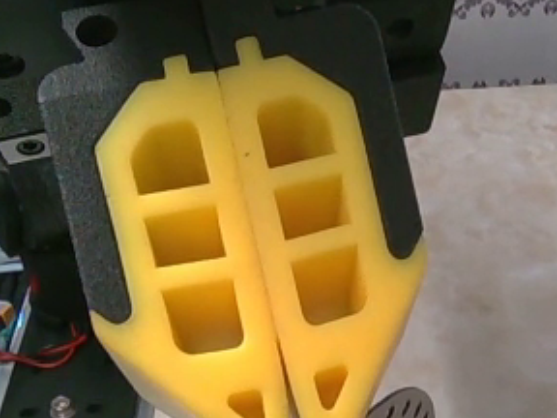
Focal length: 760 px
farther from viewpoint pixel (538, 355) vs pixel (254, 413): Pixel (538, 355).
measured distance pixel (387, 266) to pixel (494, 184): 462 mm.
pixel (26, 304) camera depth: 481 mm.
distance between pixel (538, 355) and pixel (246, 97): 353 mm.
